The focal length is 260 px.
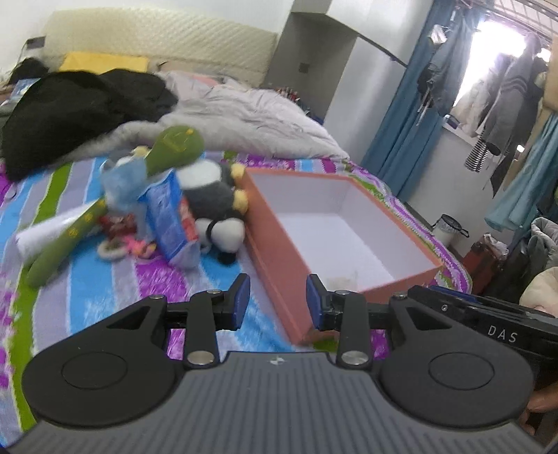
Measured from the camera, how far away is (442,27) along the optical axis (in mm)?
1292

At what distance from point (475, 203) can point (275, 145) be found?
1.963 meters

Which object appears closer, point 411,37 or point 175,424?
point 175,424

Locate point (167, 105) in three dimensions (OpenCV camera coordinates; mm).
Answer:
(-408, -416, 836)

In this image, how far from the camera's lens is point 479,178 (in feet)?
5.680

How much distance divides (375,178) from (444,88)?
2.694 ft

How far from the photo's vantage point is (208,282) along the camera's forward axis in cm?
40.9

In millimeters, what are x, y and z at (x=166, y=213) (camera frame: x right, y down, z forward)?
(-177, -9, 388)

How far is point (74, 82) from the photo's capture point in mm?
477

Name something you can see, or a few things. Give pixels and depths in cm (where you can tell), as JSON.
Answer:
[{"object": "grey duvet", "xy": [251, 119]}, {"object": "blue fluffy toy", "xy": [122, 182], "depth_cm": 38.1}, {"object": "blue packet", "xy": [167, 213], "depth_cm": 38.5}, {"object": "open orange box", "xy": [279, 251], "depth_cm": 39.7}, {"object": "green plush", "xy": [174, 147], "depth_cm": 46.4}]

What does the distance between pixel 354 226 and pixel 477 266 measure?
1333mm

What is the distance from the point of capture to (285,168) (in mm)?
818

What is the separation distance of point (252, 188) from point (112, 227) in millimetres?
265

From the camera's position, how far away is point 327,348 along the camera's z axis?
369mm

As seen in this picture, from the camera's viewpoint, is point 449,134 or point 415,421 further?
point 449,134

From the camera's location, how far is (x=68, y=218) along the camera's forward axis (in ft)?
1.108

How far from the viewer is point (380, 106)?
219.1cm

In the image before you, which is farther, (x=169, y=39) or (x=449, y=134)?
(x=449, y=134)
